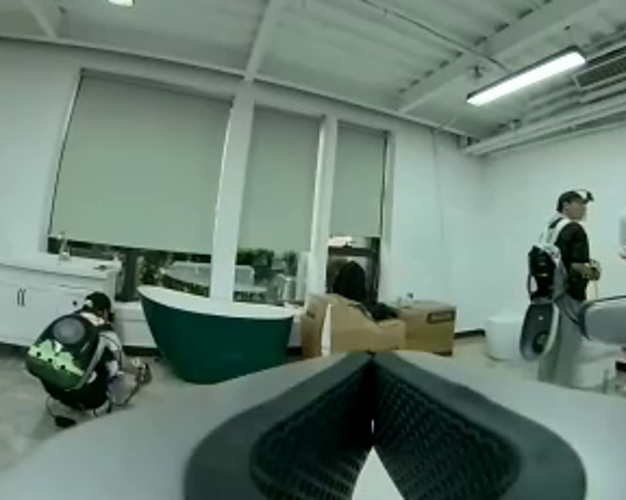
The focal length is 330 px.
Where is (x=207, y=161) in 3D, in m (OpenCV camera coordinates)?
(-1.031, -0.822, 3.063)

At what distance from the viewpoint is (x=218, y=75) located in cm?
293.3

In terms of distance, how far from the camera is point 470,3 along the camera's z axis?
5.502 feet

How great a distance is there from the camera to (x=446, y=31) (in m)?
2.050

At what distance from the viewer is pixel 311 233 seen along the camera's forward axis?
11.220 ft

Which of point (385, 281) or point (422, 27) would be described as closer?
point (422, 27)

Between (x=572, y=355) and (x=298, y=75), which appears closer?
(x=572, y=355)

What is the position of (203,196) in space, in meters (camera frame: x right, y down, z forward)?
(-1.052, -0.485, 3.077)

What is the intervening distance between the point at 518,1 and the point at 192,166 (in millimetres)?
3052

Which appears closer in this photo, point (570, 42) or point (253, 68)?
point (570, 42)

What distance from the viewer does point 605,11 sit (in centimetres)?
131.4

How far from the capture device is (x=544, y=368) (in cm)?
207.0

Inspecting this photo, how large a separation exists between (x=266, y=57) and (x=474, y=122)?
8.715 feet

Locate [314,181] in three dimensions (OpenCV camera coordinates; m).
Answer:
(0.003, -0.718, 3.409)

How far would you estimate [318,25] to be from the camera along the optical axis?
220.9 cm

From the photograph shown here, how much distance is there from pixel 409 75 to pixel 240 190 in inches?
79.52

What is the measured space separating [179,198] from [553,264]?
10.367 feet

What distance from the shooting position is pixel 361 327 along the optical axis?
106.04 inches

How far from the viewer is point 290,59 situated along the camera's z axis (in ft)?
9.249

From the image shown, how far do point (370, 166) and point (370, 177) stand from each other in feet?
0.420

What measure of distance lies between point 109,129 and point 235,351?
7.404 feet
